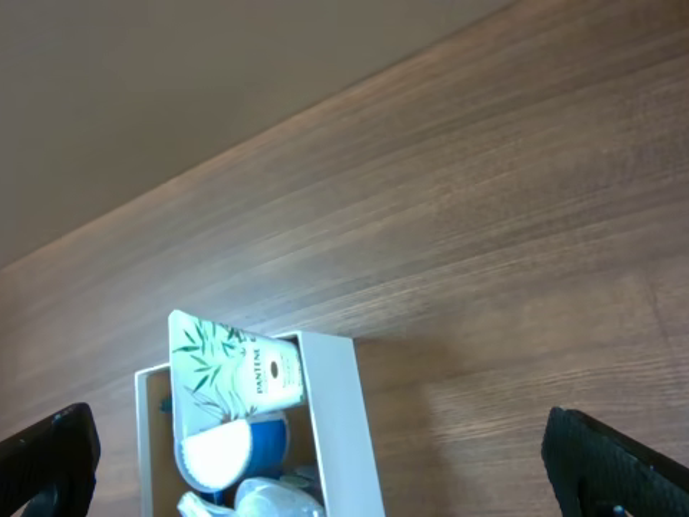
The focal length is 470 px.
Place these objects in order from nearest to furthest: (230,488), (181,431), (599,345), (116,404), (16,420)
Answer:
(181,431)
(599,345)
(230,488)
(116,404)
(16,420)

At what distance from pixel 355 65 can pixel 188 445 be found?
0.414 meters

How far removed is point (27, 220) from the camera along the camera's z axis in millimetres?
641

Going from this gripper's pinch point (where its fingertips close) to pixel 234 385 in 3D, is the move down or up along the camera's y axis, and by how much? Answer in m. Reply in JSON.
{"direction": "down", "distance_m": 0.049}

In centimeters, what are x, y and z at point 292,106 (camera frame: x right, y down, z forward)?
(-6.1, -17.6, 53.8)

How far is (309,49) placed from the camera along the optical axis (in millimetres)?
466

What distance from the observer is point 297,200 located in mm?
523

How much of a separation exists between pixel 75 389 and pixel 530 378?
0.569 metres

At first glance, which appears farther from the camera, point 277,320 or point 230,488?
point 277,320

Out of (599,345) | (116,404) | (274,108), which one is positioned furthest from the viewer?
(116,404)

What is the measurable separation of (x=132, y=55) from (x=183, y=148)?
14.9 centimetres

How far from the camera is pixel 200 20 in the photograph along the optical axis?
0.410m

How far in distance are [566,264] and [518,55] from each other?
20.9 centimetres

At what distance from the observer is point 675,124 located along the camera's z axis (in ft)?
1.250

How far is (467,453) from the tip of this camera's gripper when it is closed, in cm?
34.3

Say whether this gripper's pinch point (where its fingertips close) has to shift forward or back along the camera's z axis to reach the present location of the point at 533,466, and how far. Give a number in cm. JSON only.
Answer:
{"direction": "forward", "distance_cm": 27.6}

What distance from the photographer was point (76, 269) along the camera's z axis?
666mm

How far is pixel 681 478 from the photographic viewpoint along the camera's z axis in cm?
6.5

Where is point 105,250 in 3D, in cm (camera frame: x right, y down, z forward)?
(-33.7, -1.1, 64.7)

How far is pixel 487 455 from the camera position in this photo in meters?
0.387

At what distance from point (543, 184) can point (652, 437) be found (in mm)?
215

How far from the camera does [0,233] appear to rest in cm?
65.7

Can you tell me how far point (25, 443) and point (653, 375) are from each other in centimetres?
40.1

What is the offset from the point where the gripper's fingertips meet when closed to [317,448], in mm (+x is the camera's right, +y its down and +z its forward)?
(-17, 104, 245)

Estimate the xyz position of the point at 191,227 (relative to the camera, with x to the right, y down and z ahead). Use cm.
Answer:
(-19.4, -3.9, 58.5)

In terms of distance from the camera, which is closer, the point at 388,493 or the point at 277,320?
the point at 388,493

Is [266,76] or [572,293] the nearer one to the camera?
[572,293]
